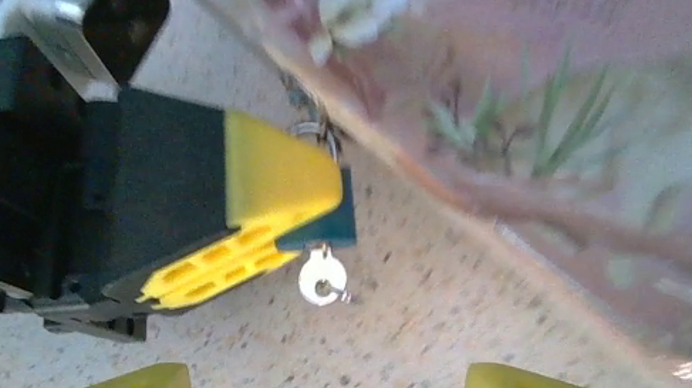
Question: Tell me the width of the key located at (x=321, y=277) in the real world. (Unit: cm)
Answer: ~1.5 centimeters

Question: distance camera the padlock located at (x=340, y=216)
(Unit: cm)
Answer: ~16.7 centimeters

